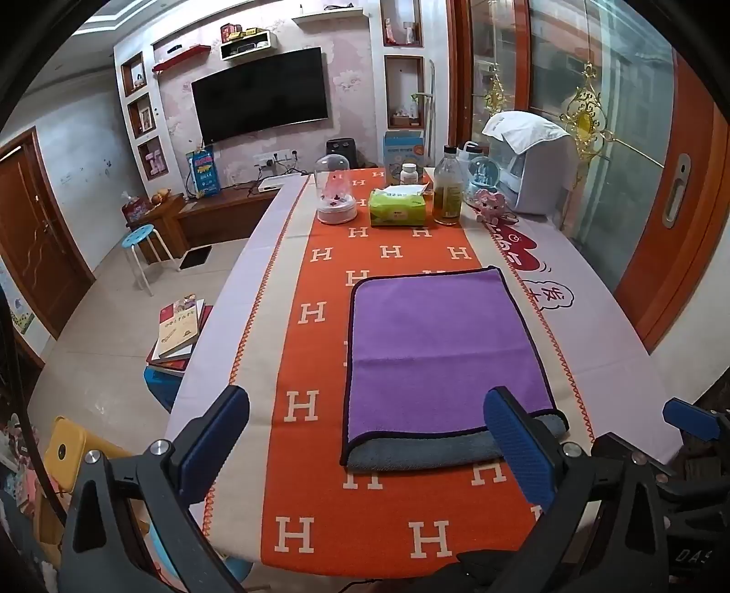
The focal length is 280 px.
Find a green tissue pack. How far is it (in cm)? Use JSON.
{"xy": [396, 205], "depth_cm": 63.7}
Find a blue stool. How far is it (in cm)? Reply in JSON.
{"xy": [140, 233], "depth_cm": 160.1}
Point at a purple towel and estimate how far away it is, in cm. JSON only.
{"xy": [432, 340], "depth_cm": 41.9}
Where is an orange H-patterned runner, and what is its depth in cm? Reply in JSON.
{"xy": [285, 505], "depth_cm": 26.3}
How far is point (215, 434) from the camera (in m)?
0.080
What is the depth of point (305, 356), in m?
0.420
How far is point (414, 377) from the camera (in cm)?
37.7
